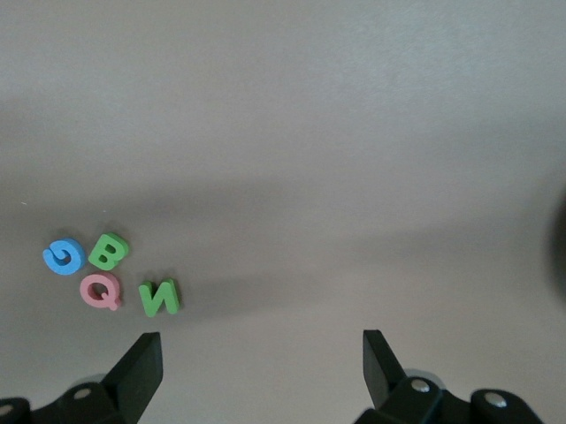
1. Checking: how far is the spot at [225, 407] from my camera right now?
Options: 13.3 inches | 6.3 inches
13.3 inches
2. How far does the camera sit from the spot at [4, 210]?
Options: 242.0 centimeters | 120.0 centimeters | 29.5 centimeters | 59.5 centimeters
29.5 centimeters
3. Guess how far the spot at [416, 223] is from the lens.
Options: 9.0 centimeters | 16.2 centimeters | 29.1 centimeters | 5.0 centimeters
29.1 centimeters
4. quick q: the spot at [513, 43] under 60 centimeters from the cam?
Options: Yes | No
Yes
